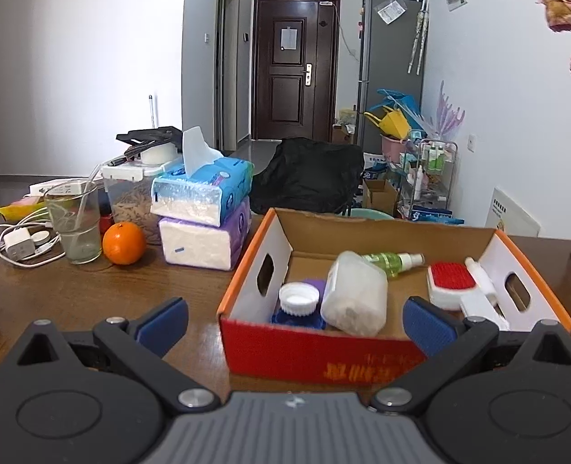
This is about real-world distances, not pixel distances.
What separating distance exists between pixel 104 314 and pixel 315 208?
4.156 ft

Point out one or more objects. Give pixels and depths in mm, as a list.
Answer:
- frosted plastic container [355,292]: 321 mm
- white-capped blue jar [298,304]: 325 mm

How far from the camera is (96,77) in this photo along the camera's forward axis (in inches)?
94.26

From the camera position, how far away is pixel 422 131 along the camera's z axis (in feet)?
6.78

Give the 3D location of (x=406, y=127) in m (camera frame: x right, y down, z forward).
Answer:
(0.913, -0.786, 2.349)

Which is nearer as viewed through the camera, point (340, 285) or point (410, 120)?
point (340, 285)

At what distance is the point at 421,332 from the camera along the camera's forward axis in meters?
0.12

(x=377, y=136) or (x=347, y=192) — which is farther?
(x=377, y=136)

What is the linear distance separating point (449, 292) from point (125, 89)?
2882mm

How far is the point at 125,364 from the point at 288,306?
26.4 centimetres

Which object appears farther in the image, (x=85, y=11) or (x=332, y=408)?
(x=85, y=11)

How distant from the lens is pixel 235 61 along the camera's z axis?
3594 millimetres

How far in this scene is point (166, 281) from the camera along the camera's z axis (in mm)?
409

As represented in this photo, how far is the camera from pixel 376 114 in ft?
8.53

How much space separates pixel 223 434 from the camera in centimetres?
5.0

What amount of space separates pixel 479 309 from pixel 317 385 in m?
0.16

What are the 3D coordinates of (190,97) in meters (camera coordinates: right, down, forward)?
(-0.817, -1.135, 2.638)

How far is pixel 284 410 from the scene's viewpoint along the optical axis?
0.06 meters
